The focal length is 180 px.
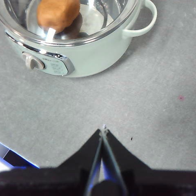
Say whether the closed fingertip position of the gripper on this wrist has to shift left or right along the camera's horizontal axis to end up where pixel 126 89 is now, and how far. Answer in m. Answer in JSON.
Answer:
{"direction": "right", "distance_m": 0.056}

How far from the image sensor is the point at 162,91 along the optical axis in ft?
1.245

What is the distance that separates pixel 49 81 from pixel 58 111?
7.0 cm

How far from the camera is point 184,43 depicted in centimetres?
40.6

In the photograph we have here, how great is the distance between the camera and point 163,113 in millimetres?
368

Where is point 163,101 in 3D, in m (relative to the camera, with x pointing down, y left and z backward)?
(0.007, -0.135, -0.374)

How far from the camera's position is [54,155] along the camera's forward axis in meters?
0.353

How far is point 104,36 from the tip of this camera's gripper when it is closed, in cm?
17.5

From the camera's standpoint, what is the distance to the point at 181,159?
1.130 ft

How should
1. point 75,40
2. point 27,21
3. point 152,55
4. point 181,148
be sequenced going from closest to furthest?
point 75,40 → point 181,148 → point 27,21 → point 152,55

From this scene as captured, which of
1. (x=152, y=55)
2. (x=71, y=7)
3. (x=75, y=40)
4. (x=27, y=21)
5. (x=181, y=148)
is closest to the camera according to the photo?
(x=75, y=40)

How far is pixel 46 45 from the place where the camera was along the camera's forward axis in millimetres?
265

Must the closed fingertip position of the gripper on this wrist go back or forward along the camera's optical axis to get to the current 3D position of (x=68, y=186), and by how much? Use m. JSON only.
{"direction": "back", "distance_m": 0.081}

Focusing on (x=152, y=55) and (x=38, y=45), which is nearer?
(x=38, y=45)

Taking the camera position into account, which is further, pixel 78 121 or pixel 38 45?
pixel 78 121

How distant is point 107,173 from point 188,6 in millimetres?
468

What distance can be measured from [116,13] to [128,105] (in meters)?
0.192

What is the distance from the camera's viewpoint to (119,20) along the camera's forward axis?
0.273 m

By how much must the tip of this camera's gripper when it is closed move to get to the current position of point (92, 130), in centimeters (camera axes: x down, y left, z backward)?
(3.9, 1.5, -23.0)

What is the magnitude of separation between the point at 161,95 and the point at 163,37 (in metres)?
0.137

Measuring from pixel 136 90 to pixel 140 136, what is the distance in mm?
95

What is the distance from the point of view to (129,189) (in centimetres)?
6.3

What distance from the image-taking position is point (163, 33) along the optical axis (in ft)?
1.359

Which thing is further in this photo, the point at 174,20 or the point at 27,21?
the point at 174,20

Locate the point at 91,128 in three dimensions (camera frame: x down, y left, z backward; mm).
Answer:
(61, 12, -364)

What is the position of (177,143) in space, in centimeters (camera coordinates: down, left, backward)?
(8.9, -15.2, -35.1)

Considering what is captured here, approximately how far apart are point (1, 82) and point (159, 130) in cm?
33.7
